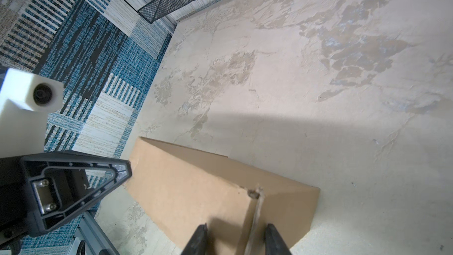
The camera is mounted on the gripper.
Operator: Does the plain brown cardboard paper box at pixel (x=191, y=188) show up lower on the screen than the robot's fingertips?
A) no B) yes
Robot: A
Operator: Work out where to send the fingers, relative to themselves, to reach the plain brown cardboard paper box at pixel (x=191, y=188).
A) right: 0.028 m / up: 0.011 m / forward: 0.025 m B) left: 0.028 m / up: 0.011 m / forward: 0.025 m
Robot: B
